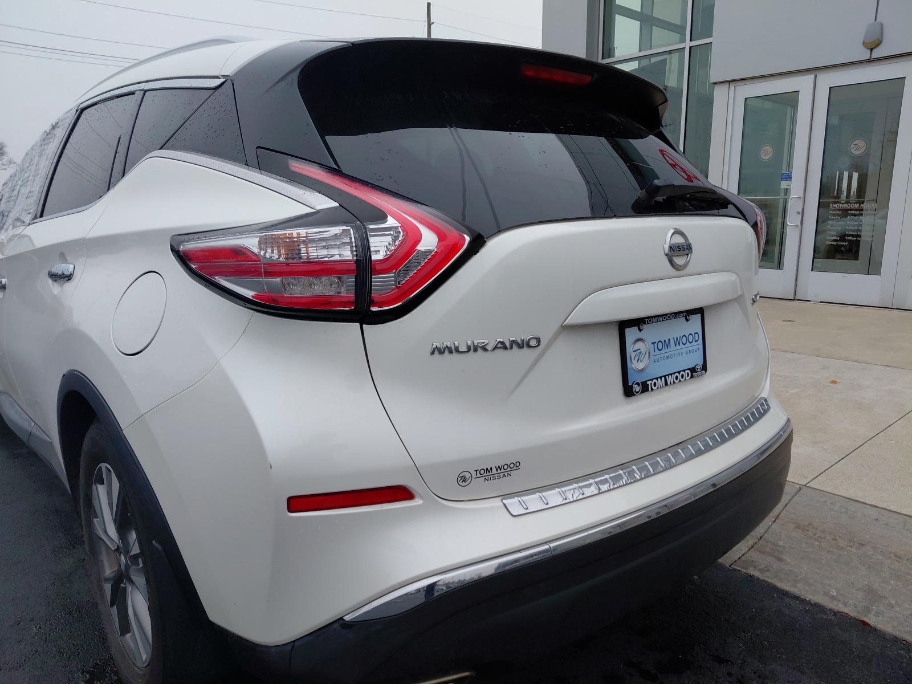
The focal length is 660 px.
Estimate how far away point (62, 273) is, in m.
1.625
